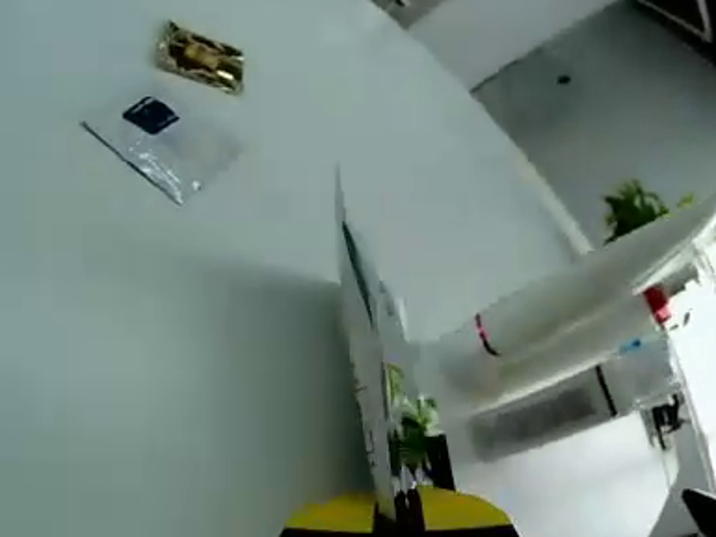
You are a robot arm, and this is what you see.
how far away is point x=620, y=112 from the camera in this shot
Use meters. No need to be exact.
2.20m
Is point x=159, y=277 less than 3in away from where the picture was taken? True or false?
false
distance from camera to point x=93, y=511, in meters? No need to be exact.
0.07m
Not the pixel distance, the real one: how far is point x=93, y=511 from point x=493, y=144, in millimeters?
899mm
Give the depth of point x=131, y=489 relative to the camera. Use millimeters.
82mm
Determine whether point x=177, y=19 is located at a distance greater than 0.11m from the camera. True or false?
true
